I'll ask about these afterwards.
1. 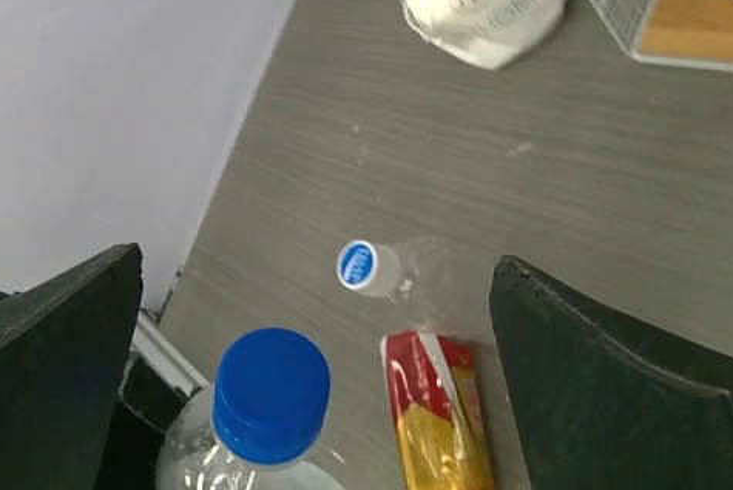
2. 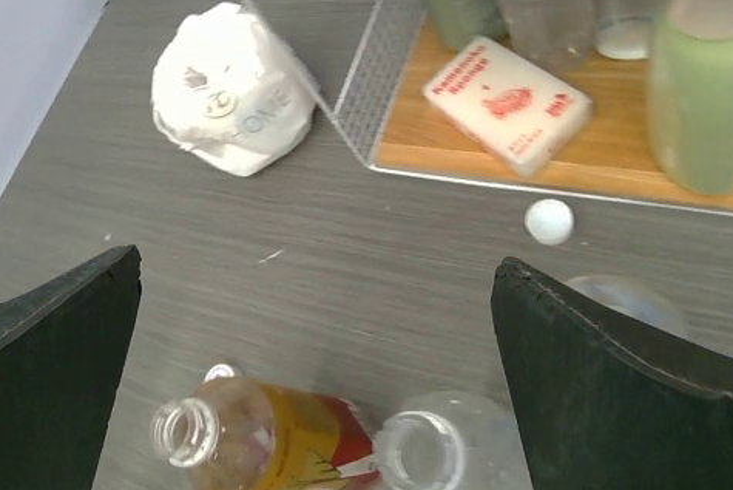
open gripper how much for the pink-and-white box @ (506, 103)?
The estimated width of the pink-and-white box @ (506, 103) is 71 mm.
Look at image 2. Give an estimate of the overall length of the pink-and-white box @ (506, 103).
From one end to the other, the pink-and-white box @ (506, 103) is roughly 111 mm.
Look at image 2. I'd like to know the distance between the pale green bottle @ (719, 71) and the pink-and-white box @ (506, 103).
Measured point to point, the pale green bottle @ (719, 71) and the pink-and-white box @ (506, 103) are 166 mm apart.
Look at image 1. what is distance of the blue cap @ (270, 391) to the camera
The camera is separated from the blue cap @ (270, 391) by 151 mm.
